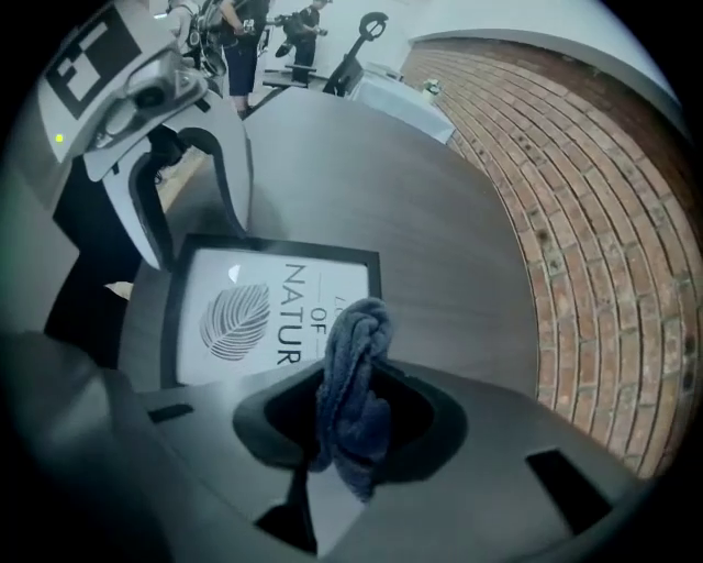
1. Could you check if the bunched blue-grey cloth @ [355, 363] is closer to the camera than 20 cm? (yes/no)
yes
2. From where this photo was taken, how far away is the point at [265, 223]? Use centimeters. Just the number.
16.5
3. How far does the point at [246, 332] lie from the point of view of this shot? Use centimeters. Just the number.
12.4
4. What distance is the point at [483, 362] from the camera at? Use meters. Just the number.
0.204
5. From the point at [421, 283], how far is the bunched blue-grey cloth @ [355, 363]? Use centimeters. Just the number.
15.3
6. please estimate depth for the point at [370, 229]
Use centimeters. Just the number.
20.7
